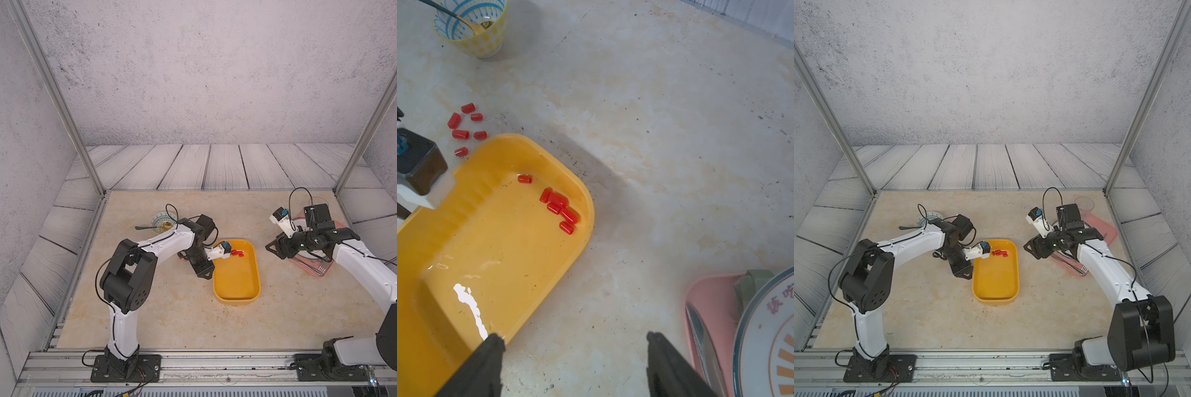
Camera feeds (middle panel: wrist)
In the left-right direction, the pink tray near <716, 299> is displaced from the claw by 0.142 metres right.
